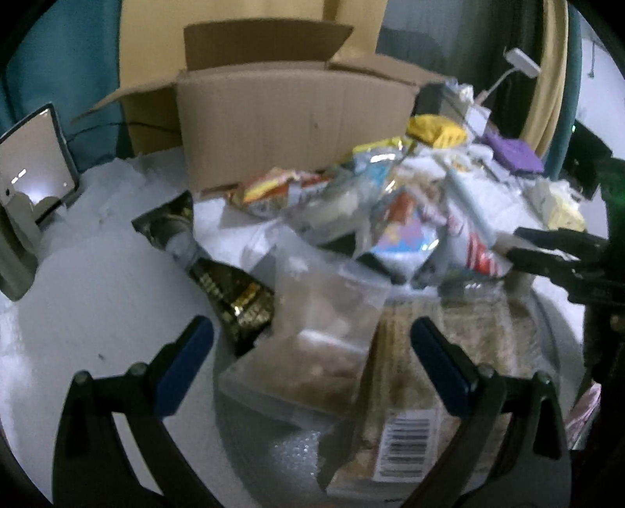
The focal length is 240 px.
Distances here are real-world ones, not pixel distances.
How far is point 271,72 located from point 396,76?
0.20 meters

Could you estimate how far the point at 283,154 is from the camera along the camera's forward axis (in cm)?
20.8

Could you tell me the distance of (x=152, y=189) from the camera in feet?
0.79

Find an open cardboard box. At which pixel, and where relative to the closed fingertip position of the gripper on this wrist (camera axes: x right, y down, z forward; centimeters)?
(297, 121), offset (-1.1, -15.3, 6.3)

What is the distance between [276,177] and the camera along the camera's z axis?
17.1cm

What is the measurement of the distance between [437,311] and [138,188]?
13.09 inches

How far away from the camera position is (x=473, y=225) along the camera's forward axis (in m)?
0.12

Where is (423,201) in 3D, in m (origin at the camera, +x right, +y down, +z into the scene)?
(0.070, -0.032, 0.134)

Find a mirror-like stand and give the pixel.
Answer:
(35, 164)

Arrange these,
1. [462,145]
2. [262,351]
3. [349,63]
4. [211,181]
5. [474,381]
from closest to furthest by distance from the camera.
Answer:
1. [474,381]
2. [262,351]
3. [211,181]
4. [349,63]
5. [462,145]

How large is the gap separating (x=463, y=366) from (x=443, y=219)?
0.09m

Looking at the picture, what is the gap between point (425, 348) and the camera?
0.09 metres

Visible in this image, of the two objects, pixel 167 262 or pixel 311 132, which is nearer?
pixel 167 262

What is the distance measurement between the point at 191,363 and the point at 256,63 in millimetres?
438

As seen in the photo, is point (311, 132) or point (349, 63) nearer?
point (311, 132)

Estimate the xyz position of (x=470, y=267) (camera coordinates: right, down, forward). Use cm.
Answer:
(9.7, 0.9, 12.2)

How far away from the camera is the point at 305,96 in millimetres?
182

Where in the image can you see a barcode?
(406,446)

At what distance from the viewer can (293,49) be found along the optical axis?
0.29 m

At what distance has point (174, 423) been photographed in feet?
0.32
